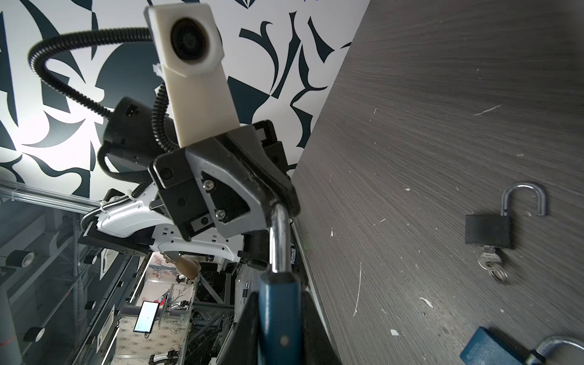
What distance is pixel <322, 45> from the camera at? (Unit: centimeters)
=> It's about 61.3 centimeters away.
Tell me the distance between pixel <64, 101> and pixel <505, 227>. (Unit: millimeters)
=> Around 925 millimeters.
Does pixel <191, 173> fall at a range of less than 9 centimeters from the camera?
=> No.
